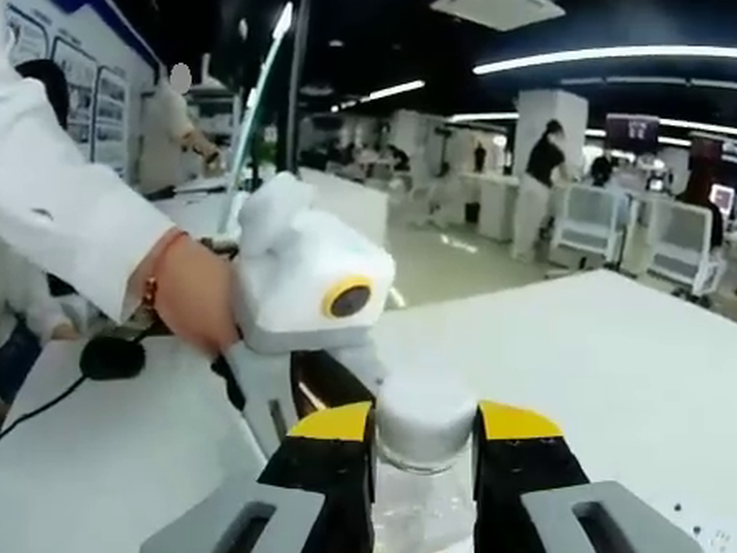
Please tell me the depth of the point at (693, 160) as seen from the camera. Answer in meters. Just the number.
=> 1.77
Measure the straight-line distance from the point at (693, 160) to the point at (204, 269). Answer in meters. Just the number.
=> 3.24
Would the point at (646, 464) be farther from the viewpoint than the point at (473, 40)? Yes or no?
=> No.
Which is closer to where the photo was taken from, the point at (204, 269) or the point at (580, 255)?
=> point at (204, 269)
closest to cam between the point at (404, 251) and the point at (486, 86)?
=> point at (404, 251)
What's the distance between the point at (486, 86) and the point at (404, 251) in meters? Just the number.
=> 3.46
